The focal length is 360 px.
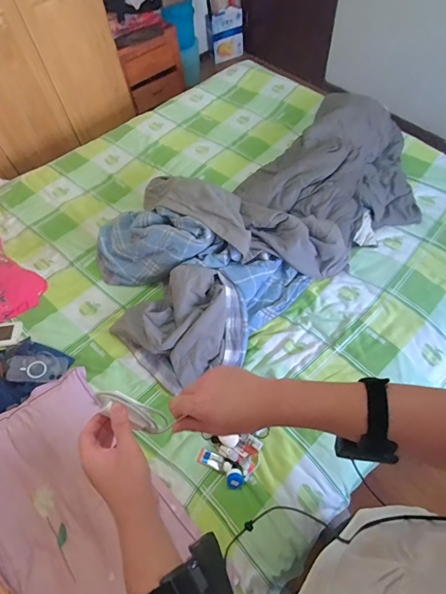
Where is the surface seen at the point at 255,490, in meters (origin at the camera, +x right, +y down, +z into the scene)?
(0.088, 0.520, 0.959)

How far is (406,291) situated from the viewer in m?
1.349

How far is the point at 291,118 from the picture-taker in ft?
5.543

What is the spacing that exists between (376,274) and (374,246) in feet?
0.424

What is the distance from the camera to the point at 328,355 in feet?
3.701

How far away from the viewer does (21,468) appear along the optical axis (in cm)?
93.6

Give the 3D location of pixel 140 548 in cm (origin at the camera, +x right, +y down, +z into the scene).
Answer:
(-8.4, 25.6, 36.3)

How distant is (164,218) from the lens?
4.335 feet

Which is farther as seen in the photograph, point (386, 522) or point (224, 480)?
point (224, 480)

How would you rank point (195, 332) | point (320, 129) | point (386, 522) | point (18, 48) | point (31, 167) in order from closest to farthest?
1. point (386, 522)
2. point (195, 332)
3. point (320, 129)
4. point (18, 48)
5. point (31, 167)

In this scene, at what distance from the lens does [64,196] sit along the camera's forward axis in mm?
1594

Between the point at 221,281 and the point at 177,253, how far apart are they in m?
0.177

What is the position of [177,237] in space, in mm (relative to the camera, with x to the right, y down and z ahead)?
(-151, -202, 1201)

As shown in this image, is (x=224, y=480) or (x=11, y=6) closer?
(x=224, y=480)

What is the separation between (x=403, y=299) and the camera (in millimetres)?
1245

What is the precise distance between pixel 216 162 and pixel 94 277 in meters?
0.748

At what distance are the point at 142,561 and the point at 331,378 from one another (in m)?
0.849

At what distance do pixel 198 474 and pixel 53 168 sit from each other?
1.488 m

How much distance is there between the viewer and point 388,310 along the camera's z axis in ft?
4.056

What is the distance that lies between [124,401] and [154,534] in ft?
0.486

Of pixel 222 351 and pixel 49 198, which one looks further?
pixel 49 198

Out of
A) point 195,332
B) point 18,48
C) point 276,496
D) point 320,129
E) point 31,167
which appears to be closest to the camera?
point 276,496

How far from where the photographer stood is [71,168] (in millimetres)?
1677
